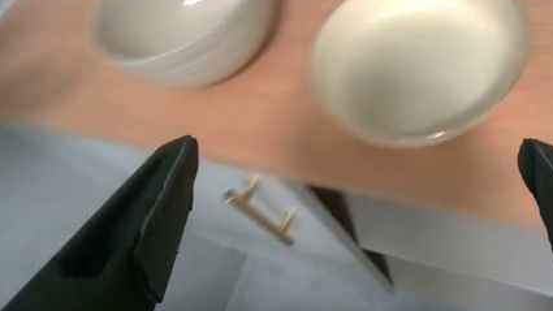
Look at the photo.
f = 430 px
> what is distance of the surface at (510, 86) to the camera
250 mm
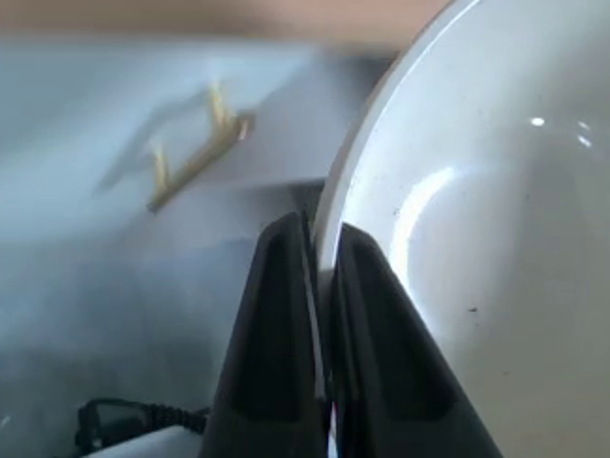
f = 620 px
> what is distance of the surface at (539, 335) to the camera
194 mm
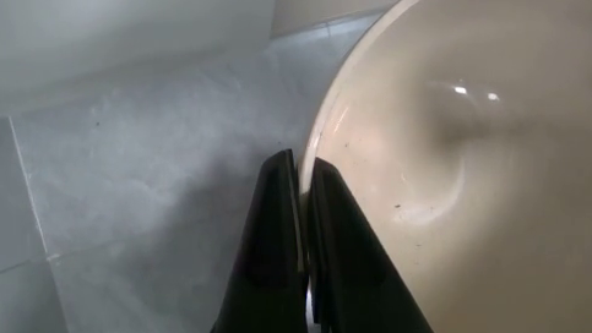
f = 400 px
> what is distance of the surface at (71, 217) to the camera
624 mm
